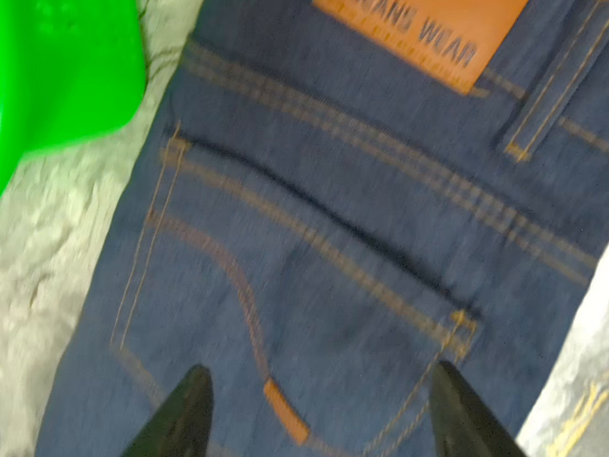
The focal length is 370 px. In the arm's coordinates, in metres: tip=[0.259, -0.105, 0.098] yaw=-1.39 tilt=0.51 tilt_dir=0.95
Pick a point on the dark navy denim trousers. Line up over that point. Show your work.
Dark navy denim trousers: at (360, 223)
Spot straight below the gripper: (387, 281)
Error right in the picture ≈ -0.013 m
Error up in the picture ≈ 0.022 m
Picture right, in the arm's axes = (cos(yaw), sin(yaw)) = (cos(-1.39), sin(-1.39)) = (0.180, -0.984)
Picture up, in the arm's axes = (-sin(yaw), cos(yaw)) = (0.984, 0.180)
Move = error right × picture right + error up × picture up = -0.013 × (0.180, -0.984) + 0.022 × (0.984, 0.180) = (0.019, 0.017) m
New position = tip + move = (0.259, -0.105) + (0.019, 0.017) = (0.278, -0.088) m
Length of the move = √(0.019² + 0.017²) = 0.025 m
Lined up before the move (within 0.02 m)? 0.025 ≥ 0.02, so no
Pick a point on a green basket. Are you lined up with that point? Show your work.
Green basket: at (18, 69)
Spot straight below the gripper: (387, 281)
Error right in the picture ≈ -0.108 m
Error up in the picture ≈ 0.079 m
Picture right, in the arm's axes = (cos(yaw), sin(yaw)) = (cos(-1.39), sin(-1.39)) = (0.180, -0.984)
Picture up, in the arm's axes = (-sin(yaw), cos(yaw)) = (0.984, 0.180)
Move = error right × picture right + error up × picture up = -0.108 × (0.180, -0.984) + 0.079 × (0.984, 0.180) = (0.058, 0.120) m
New position = tip + move = (0.259, -0.105) + (0.058, 0.120) = (0.317, 0.015) m
Length of the move = √(0.058² + 0.120²) = 0.133 m
Lined up (within 0.02 m)? 0.133 ≥ 0.02, so no
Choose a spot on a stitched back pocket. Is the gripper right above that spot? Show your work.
Stitched back pocket: at (257, 292)
Spot straight below the gripper: (387, 281)
Error right in the picture ≈ -0.066 m
Error up in the picture ≈ -0.015 m
Picture right, in the arm's axes = (cos(yaw), sin(yaw)) = (cos(-1.39), sin(-1.39)) = (0.180, -0.984)
Picture up, in the arm's axes = (-sin(yaw), cos(yaw)) = (0.984, 0.180)
Move = error right × picture right + error up × picture up = -0.066 × (0.180, -0.984) + (-0.015) × (0.984, 0.180) = (-0.027, 0.062) m
New position = tip + move = (0.259, -0.105) + (-0.027, 0.062) = (0.232, -0.043) m
Length of the move = √((-0.027)² + 0.062²) = 0.068 m
Lined up (within 0.02 m)? 0.068 ≥ 0.02, so no
